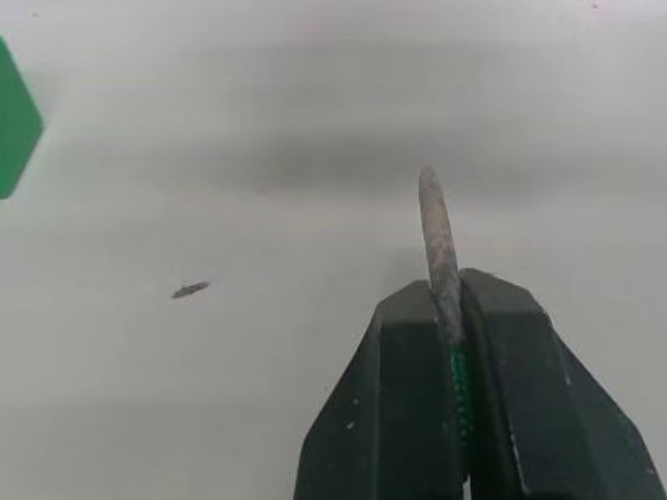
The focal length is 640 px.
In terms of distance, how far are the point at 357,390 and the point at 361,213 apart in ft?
0.260

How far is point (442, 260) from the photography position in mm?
101

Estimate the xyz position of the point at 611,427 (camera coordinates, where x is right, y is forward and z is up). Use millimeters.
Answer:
(29, 65, -19)

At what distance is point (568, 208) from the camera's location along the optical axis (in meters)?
0.145

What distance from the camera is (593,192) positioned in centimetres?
14.9

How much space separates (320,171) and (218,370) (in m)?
0.058

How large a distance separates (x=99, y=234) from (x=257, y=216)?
0.036 metres

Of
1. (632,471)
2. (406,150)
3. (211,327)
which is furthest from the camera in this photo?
(406,150)

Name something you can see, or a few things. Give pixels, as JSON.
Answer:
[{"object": "thin green lace", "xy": [437, 258]}]

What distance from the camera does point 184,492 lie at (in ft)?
0.353

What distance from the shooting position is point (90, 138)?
175 millimetres

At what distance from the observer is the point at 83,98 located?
18.7cm

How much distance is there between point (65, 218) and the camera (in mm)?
155

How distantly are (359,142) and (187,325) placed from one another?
6.5 cm

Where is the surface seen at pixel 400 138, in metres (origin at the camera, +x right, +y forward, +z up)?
(0.017, 0.165, 0.029)

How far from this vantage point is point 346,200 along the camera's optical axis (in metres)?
0.151

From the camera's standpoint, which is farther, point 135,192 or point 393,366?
point 135,192

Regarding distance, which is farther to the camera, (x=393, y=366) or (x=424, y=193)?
(x=424, y=193)
